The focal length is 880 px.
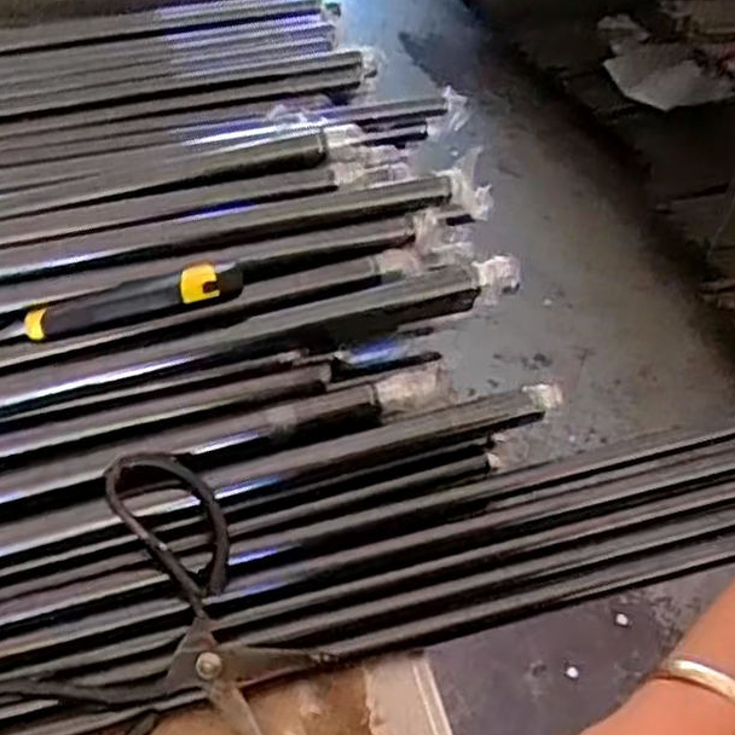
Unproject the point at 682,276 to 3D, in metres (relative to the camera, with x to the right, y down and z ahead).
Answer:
(0.681, -0.199, 1.977)

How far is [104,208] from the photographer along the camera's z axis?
1.951ft

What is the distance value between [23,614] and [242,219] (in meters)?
0.291

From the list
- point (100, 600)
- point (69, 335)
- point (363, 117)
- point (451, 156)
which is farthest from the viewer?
point (451, 156)

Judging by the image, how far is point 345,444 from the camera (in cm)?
55.3

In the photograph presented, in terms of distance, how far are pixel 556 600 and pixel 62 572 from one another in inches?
11.35

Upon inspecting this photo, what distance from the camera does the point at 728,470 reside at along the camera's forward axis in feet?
1.991

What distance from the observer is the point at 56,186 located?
61.4 centimetres

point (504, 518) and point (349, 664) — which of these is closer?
point (349, 664)

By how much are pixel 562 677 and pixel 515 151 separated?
1293mm

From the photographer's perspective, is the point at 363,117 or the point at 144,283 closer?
the point at 144,283

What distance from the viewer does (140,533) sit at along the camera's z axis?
19.14 inches

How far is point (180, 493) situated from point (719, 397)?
1.525m

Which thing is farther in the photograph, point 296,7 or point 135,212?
point 296,7

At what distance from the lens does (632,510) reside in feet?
1.907

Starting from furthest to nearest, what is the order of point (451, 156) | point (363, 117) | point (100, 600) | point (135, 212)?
point (451, 156) → point (363, 117) → point (135, 212) → point (100, 600)

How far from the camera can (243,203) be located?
2.004 ft

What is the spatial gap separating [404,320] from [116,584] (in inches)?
10.66

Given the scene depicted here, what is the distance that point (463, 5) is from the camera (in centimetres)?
272.3

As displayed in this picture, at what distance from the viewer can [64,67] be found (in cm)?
77.3

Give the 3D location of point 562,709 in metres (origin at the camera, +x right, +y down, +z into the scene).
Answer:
(0.304, 0.535, 1.405)

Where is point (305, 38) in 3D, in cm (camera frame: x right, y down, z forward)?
(-6.1, -31.7, 84.9)

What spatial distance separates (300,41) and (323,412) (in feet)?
1.476
